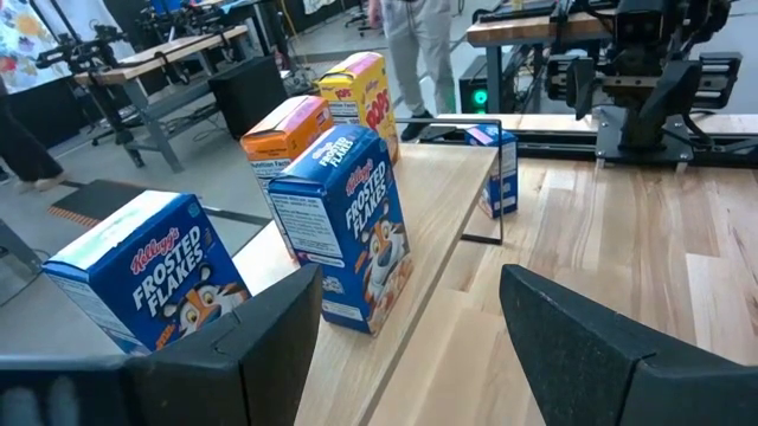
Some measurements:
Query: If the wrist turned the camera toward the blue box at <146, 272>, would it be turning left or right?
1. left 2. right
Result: 1.
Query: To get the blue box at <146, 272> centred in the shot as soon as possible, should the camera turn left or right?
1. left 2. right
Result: 1.
